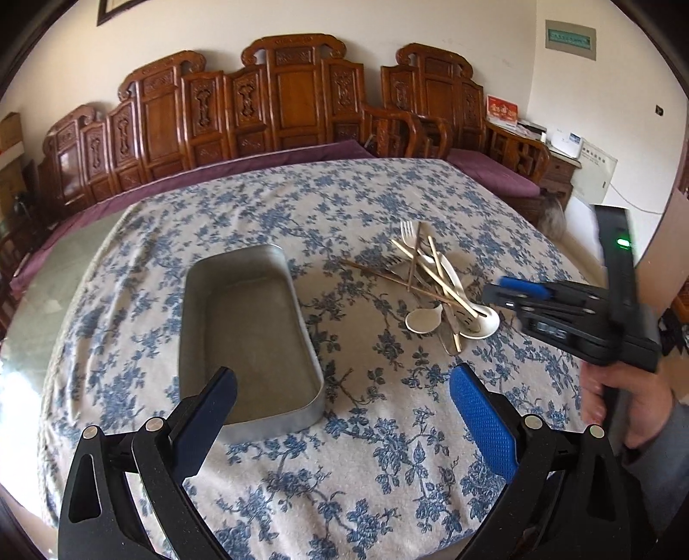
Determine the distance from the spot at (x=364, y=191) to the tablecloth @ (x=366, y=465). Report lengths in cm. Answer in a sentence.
From the spot at (x=364, y=191) to the tablecloth @ (x=366, y=465) it is 51 cm.
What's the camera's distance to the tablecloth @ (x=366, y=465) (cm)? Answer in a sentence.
The z-distance from the camera to the tablecloth @ (x=366, y=465) is 19 cm.
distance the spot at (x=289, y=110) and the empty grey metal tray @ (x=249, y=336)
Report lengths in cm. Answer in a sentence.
In the real scene, the spot at (x=289, y=110) and the empty grey metal tray @ (x=249, y=336) are separated by 123 cm, point to point.
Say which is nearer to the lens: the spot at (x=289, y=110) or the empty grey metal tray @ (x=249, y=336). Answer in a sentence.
Comparing the spot at (x=289, y=110) with the empty grey metal tray @ (x=249, y=336), the nearer to the camera is the empty grey metal tray @ (x=249, y=336).
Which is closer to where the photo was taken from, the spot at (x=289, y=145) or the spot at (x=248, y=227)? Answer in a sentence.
From the camera's viewpoint, the closer of the spot at (x=289, y=145) and the spot at (x=248, y=227) is the spot at (x=248, y=227).
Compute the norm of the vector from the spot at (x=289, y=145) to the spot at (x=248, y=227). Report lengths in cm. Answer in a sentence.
As the crow flies, the spot at (x=289, y=145) to the spot at (x=248, y=227) is 95 cm.
